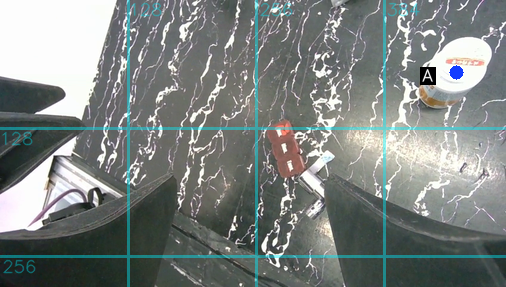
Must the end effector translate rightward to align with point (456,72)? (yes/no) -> yes
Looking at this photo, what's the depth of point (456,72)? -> 24.8cm
